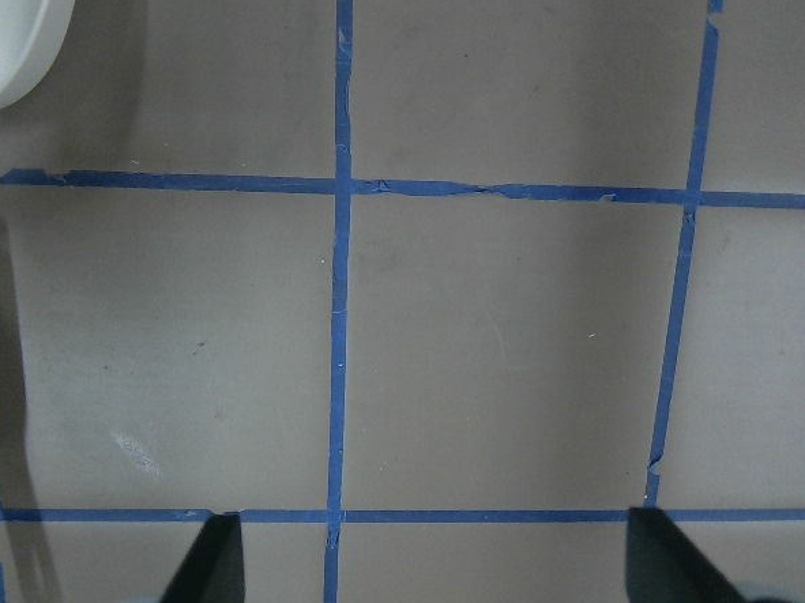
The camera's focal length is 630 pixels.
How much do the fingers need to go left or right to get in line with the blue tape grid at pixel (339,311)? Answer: It comes to 0.042 m left.
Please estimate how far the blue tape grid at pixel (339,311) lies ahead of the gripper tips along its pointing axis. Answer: Around 0.276 m to go.
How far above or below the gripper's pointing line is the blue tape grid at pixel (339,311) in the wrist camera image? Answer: Offset is 0.019 m up.
